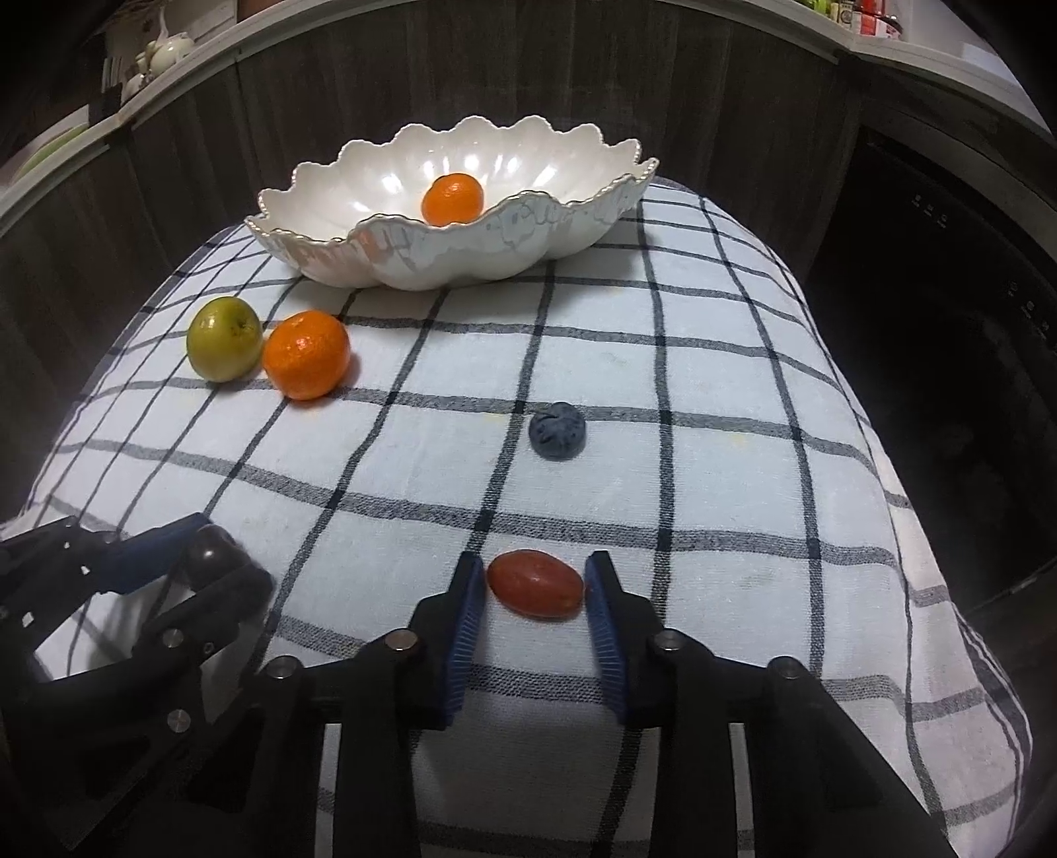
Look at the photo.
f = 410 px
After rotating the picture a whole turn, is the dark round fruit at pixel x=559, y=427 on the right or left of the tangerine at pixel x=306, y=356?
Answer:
Right.
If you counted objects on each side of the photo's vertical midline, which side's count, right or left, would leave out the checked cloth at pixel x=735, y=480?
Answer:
Left.
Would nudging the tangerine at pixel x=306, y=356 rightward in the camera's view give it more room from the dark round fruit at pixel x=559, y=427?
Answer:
No.
